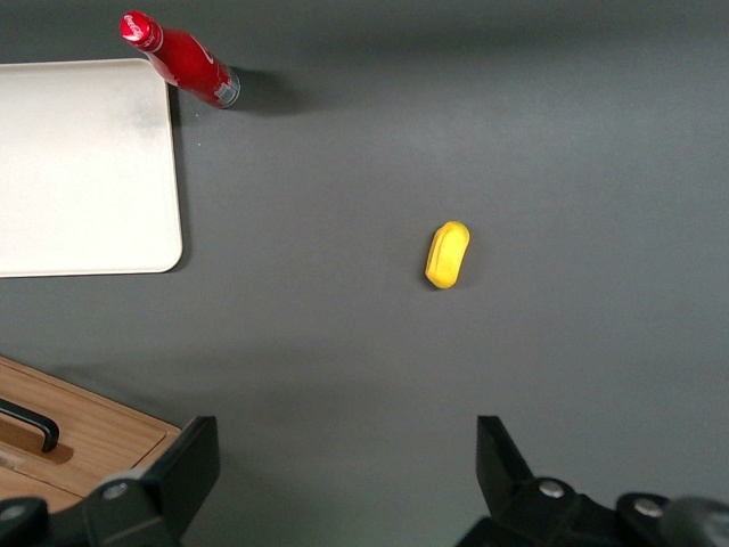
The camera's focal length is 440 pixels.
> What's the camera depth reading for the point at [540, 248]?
Around 57.0 cm
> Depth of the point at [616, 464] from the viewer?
Around 61.3 cm
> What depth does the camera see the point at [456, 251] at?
Around 53.4 cm
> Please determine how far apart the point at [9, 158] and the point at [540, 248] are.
Around 69.9 cm
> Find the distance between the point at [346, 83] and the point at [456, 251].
Around 24.8 cm
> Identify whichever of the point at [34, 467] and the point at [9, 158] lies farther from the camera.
The point at [9, 158]
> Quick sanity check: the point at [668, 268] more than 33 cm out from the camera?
Yes
